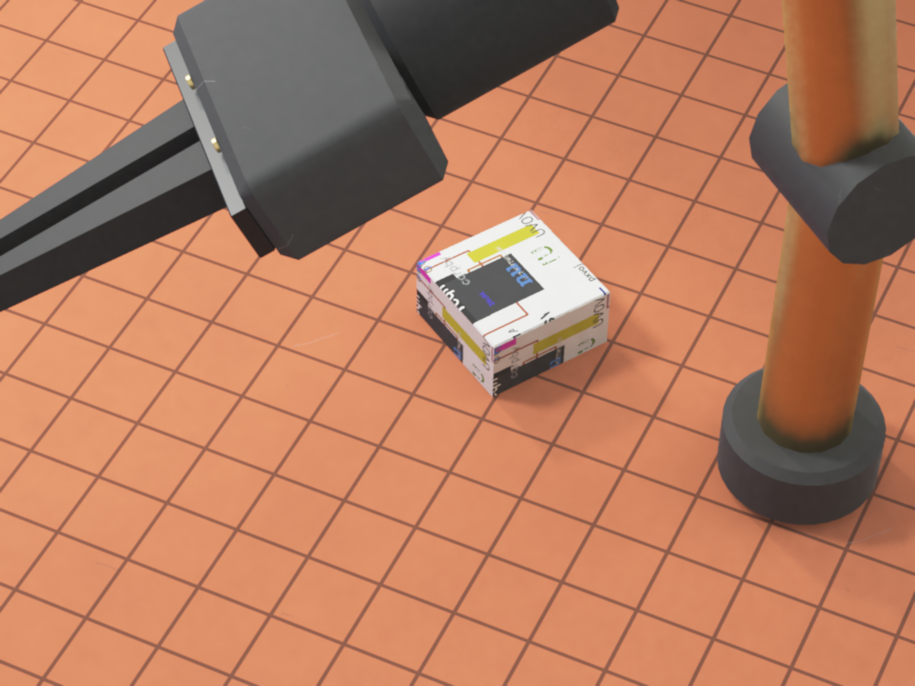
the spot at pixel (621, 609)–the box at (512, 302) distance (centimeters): 15.9
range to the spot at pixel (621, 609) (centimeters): 112.2
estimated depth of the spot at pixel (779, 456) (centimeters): 113.6
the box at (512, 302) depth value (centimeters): 119.7
